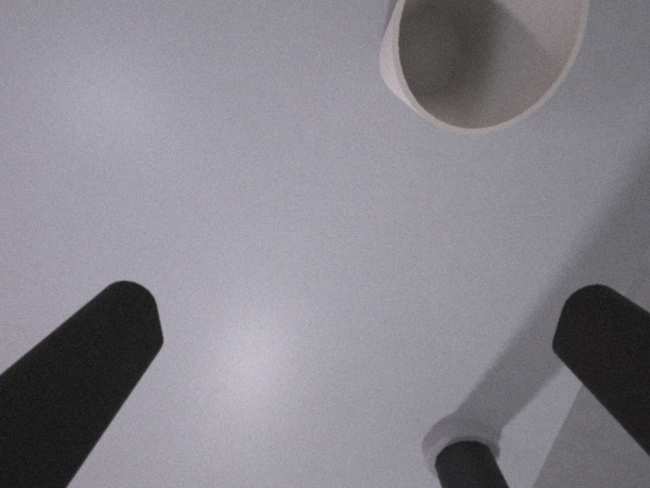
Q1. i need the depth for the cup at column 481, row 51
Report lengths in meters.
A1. Roughly 0.225 metres

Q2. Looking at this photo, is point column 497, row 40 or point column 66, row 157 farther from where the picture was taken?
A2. Point column 66, row 157

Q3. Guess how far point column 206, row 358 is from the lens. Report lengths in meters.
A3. Roughly 0.363 metres

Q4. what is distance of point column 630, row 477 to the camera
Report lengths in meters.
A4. Roughly 1.522 metres

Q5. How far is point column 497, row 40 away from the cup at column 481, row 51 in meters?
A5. Roughly 0.017 metres

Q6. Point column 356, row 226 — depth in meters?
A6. Roughly 0.307 metres

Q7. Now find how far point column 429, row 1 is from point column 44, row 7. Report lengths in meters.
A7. Roughly 0.261 metres

